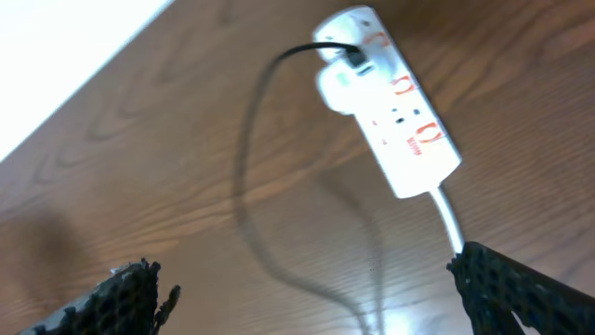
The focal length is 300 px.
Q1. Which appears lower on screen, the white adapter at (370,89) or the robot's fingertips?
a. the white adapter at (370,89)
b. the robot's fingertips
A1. b

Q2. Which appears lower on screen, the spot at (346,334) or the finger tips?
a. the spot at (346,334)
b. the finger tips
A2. a

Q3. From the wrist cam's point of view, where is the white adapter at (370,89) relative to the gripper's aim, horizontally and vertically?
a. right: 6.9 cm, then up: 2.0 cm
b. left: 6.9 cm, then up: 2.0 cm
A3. a

